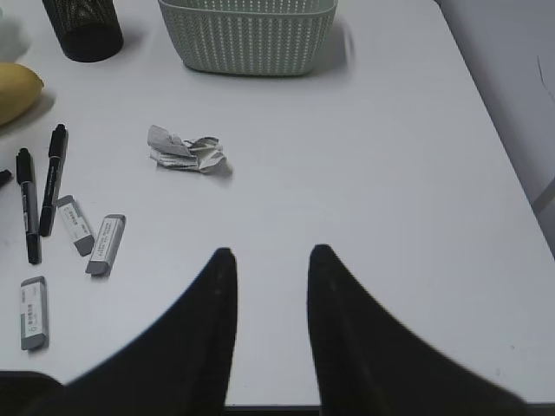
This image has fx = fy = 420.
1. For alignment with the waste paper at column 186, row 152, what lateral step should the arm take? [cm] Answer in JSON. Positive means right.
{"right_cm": -7.8}
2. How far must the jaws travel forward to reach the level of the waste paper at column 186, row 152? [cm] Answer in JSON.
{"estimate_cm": 28.5}
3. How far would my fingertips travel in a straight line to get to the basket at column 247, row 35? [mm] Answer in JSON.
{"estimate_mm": 382}
